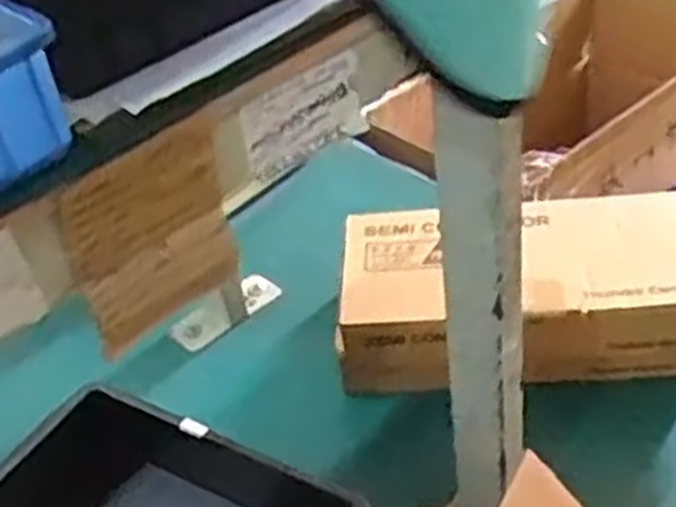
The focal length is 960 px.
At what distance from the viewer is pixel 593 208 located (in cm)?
88.7

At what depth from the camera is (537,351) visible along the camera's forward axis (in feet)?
2.727

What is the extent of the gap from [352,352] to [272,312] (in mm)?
193

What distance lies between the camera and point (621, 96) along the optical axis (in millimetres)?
1967

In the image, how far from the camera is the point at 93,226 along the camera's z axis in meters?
0.431

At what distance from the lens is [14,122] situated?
39.8 cm

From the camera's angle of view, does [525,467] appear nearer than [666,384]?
Yes

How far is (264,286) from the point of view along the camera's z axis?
3.383 ft

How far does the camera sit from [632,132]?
4.815 ft

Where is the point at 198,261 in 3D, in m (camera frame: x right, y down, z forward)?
(-0.071, 0.004, 0.488)

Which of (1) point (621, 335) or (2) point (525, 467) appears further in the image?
(1) point (621, 335)

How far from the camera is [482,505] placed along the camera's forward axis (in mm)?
768

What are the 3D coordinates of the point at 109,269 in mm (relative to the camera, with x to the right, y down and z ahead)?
(-107, 8, 454)

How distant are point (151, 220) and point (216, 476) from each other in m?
0.433

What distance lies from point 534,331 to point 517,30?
0.518 meters

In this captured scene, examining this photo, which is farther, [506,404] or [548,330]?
[548,330]

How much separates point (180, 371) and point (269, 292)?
0.142 meters

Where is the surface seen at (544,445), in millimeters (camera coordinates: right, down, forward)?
(181, 168, 830)

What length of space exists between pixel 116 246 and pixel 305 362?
48.2 centimetres

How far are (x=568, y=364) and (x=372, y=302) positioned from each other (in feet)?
0.602

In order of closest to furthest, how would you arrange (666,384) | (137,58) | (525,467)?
(137,58) → (525,467) → (666,384)

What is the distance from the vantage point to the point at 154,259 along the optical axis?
17.91 inches

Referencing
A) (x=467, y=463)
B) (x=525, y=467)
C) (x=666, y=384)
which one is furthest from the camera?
(x=666, y=384)
